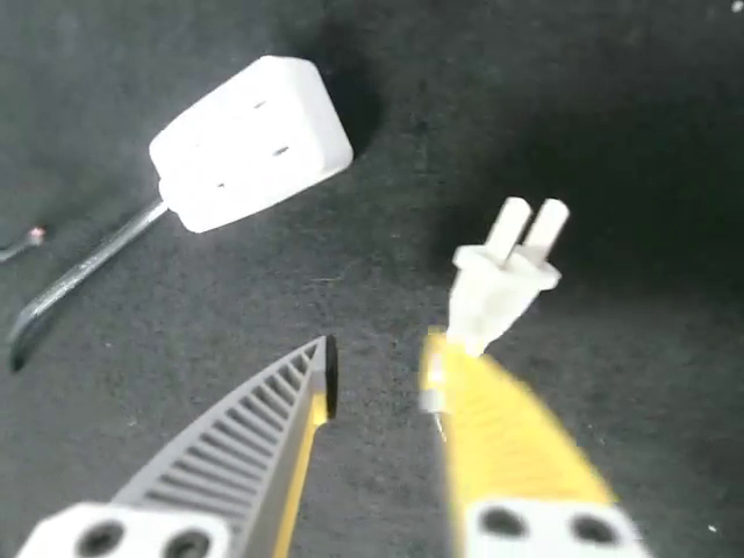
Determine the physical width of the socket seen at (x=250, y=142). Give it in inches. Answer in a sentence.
The true width of the socket seen at (x=250, y=142) is 1.3 inches.
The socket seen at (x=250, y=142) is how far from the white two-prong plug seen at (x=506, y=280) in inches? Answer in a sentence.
The vector from the white two-prong plug seen at (x=506, y=280) to the socket seen at (x=250, y=142) has a length of 2.9 inches.
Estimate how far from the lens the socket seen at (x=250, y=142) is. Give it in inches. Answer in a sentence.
The socket seen at (x=250, y=142) appears at a camera distance of 5.5 inches.
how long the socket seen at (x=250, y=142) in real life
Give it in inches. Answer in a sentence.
At full length, the socket seen at (x=250, y=142) measures close to 2.2 inches.
